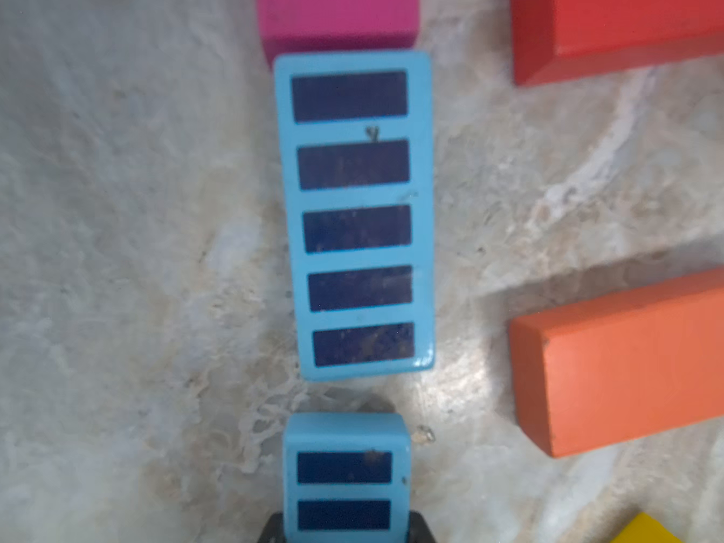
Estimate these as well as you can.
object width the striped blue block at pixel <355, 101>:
3 centimeters
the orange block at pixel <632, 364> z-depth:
8 centimeters
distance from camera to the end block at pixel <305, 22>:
6 centimeters
